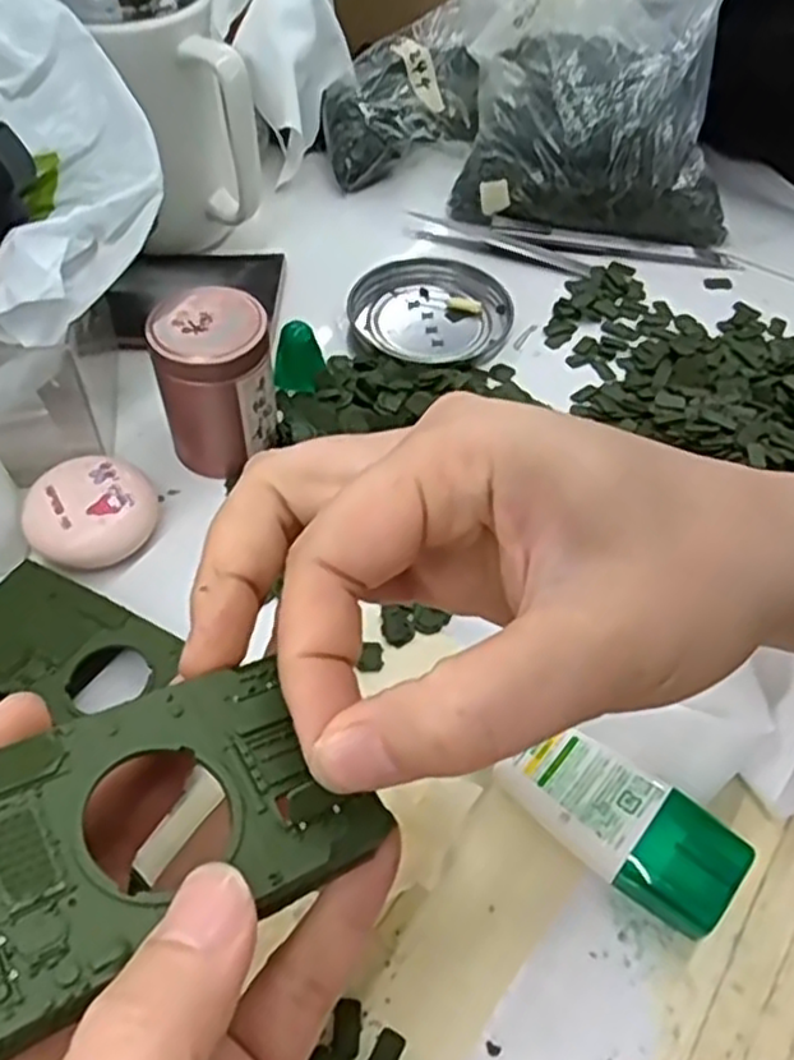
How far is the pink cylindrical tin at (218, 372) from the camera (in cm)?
34.0
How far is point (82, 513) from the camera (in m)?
0.31
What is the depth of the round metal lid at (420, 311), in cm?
42.2
